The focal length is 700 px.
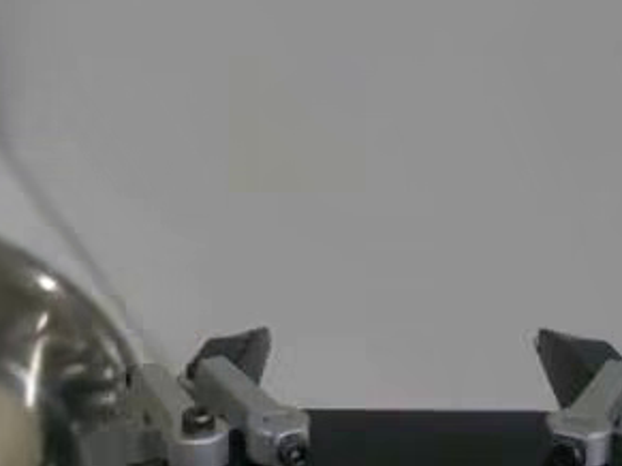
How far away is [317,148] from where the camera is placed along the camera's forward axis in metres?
0.54

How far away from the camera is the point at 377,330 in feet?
1.69

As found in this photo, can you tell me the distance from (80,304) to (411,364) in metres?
0.23

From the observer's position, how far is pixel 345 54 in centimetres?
50.6

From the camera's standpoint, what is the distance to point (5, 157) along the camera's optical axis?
2.904 feet

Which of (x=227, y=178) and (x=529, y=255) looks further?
(x=227, y=178)

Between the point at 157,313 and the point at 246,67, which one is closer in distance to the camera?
the point at 246,67

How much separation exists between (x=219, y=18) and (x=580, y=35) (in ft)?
1.08

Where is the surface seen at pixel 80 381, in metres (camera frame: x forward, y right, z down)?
(0.371, -0.115, 0.074)

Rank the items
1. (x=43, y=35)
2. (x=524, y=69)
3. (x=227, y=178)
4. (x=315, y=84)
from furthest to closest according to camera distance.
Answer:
(x=43, y=35) > (x=227, y=178) > (x=315, y=84) > (x=524, y=69)

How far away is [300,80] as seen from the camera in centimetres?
54.1

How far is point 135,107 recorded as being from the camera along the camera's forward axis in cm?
70.0

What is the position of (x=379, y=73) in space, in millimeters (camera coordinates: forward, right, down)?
(486, 49, -113)

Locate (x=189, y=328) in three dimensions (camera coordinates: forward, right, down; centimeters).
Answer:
(67.2, -11.1, 8.7)

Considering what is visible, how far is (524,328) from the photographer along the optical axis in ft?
1.42

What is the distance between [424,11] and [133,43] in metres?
0.35

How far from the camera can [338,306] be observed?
538 mm

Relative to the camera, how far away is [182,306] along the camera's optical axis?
675 millimetres

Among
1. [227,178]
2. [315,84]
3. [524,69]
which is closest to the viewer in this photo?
[524,69]

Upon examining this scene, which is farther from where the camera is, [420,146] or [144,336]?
[144,336]

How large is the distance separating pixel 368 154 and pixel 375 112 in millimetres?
31

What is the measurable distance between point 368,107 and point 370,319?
0.506 feet

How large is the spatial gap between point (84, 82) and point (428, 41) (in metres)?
0.45
